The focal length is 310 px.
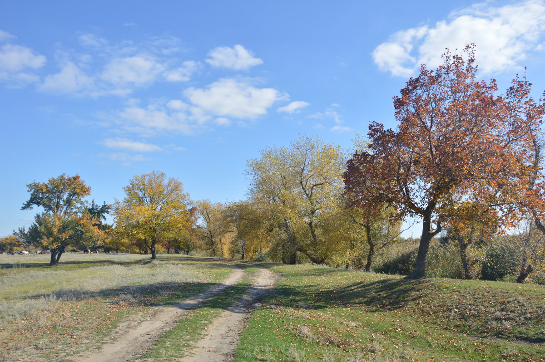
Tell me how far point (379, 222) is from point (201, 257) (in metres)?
30.8

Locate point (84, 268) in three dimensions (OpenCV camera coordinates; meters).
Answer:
(-22.07, 10.25, 36.09)

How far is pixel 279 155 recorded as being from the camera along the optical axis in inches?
1443

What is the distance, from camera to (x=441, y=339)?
1021 centimetres

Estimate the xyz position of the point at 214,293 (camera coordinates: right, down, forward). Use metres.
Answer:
(-3.28, 6.39, 17.44)

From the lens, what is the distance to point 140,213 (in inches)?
1713

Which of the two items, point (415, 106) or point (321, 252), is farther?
point (321, 252)

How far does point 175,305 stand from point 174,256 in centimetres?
3884

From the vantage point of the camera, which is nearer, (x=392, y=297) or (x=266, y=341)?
(x=266, y=341)

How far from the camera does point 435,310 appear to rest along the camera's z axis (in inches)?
494

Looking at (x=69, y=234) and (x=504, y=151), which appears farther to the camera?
(x=69, y=234)

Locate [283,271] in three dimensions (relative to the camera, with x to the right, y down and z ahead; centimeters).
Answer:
(98, 798, 2698)

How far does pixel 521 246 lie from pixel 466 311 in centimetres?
974

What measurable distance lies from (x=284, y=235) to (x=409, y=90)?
25082 mm

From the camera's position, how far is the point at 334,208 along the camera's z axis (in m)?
31.4

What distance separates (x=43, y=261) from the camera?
46.0m

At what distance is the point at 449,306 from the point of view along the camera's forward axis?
12.5 metres

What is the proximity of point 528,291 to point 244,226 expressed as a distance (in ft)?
91.8

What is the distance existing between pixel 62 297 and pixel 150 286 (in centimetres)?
472

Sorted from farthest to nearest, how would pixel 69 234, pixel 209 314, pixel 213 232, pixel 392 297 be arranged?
pixel 213 232, pixel 69 234, pixel 392 297, pixel 209 314

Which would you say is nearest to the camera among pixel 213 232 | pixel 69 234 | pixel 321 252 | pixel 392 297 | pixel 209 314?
pixel 209 314

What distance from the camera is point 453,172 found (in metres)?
13.6

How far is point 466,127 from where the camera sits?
14867 millimetres
